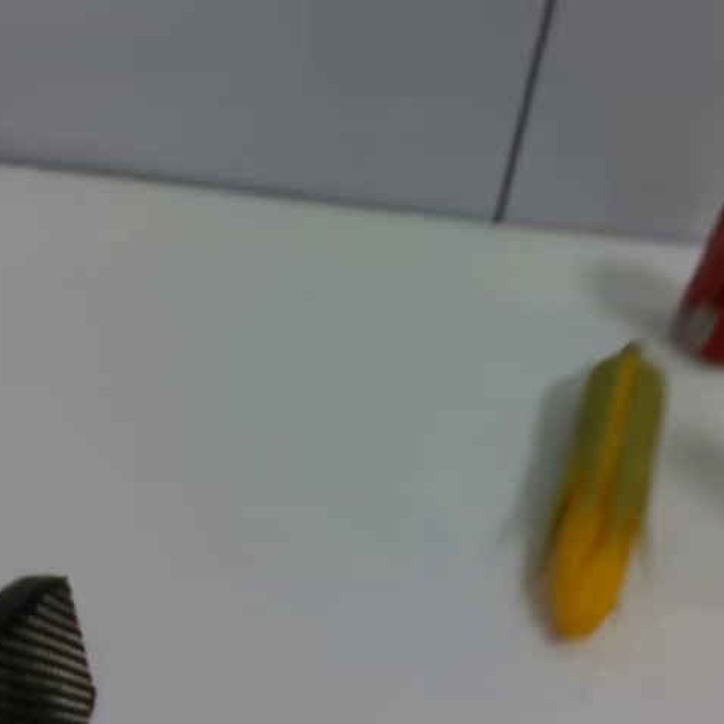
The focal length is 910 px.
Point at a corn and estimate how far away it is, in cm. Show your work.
Position in the image: (599, 519)
Edge pixels: (564, 483), (646, 502)
Apparent size = sqrt((646 - 564)^2 + (502 - 483)^2) = 84 px
Physical size: about 3.9 cm
Depth = focal length * physical size / apparent size = 910 * 3.9 / 84 = 42.2 cm
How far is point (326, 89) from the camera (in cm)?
60.3
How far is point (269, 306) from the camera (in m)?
0.542
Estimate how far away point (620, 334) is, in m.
0.577
